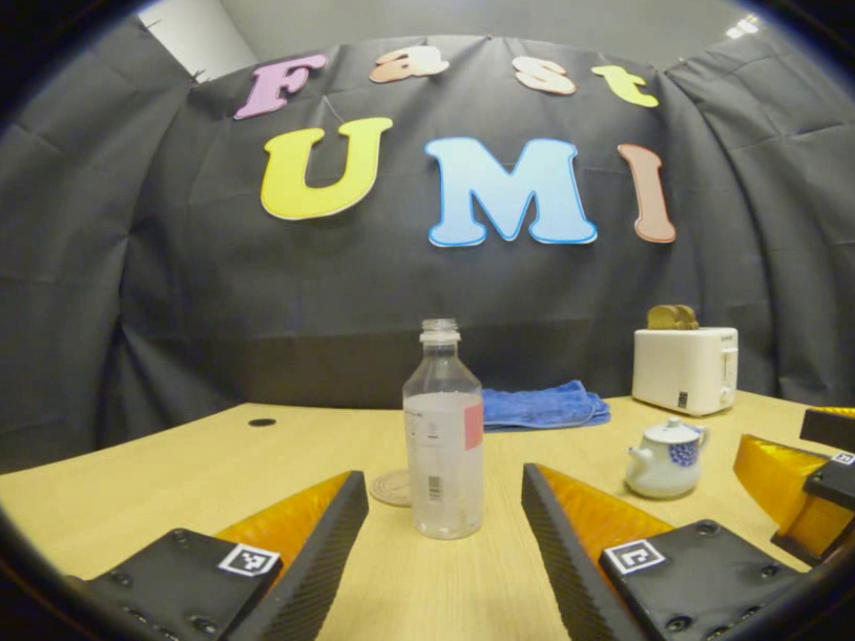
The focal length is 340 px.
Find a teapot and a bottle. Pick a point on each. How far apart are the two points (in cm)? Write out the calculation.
Teapot: at (662, 475), depth ≈ 21.7 cm
Bottle: at (442, 391), depth ≈ 21.5 cm
Difference in the image plane ≈ 21.7 cm
Depth difference = 21.7 - 21.5 = 0.2 cm
Straight-line distance = sqrt(difference in the image plane^2 + depth difference^2) = sqrt(21.7^2 + 0.2^2) = 21.7 cm
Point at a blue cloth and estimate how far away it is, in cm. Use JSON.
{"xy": [559, 407], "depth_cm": 51.2}
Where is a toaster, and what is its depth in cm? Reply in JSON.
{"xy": [685, 359], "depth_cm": 44.2}
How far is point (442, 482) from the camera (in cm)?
21.2
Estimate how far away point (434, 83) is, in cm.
64.3
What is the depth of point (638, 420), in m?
0.46
